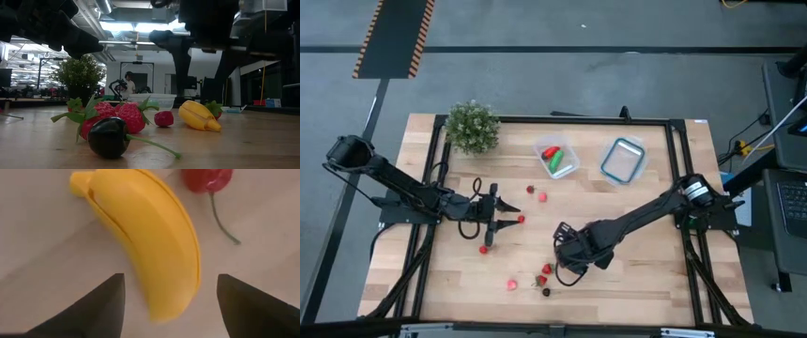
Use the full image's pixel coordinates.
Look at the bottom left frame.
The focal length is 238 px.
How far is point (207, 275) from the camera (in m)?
0.156
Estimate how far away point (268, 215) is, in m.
0.150
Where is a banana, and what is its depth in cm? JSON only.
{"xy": [146, 239], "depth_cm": 10.3}
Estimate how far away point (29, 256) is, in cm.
12.4
